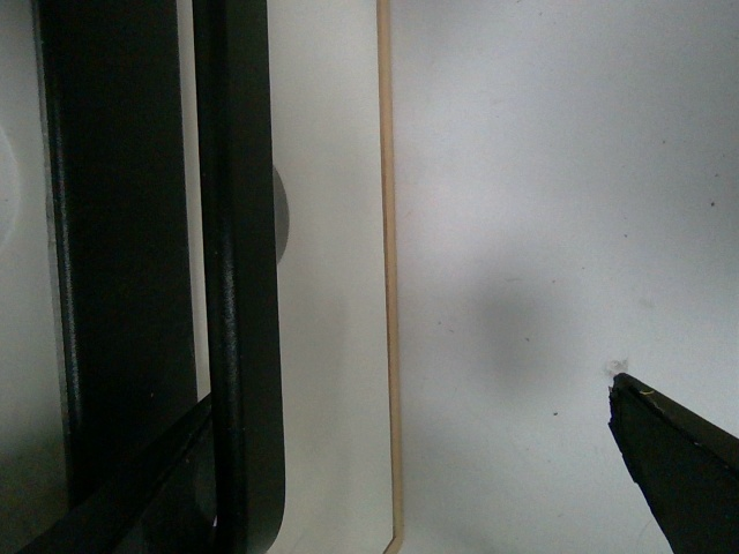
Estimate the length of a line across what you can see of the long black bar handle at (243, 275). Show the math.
Physical span ≈ 1.4 cm
Opposite edges: (205, 277), (276, 275)
Span in pixels = √((276 − 205)² + (277 − 275)²) = 71 px
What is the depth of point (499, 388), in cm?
21.8
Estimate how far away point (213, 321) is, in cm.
8.2
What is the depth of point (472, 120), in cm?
21.8
